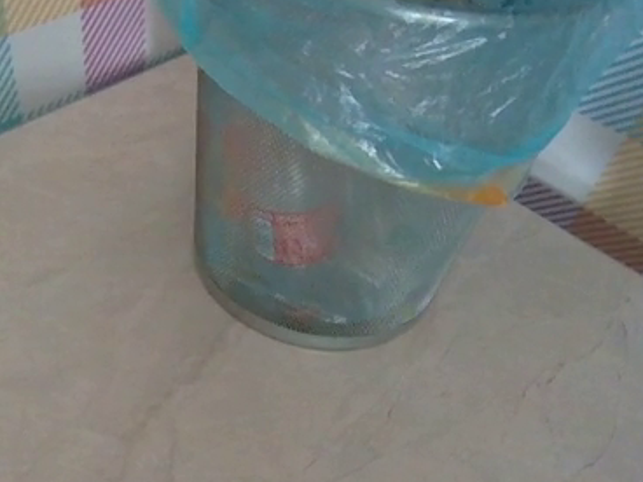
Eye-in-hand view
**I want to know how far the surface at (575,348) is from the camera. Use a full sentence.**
The distance between the camera and the surface at (575,348) comes out to 0.599 meters.

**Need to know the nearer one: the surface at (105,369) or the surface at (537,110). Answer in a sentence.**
From the camera's viewpoint, the closer of the surface at (105,369) and the surface at (537,110) is the surface at (537,110).

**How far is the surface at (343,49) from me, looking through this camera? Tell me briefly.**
The depth at the surface at (343,49) is 0.348 meters.

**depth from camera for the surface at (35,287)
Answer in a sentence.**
Seen from the camera, the surface at (35,287) lies at a depth of 0.524 meters.

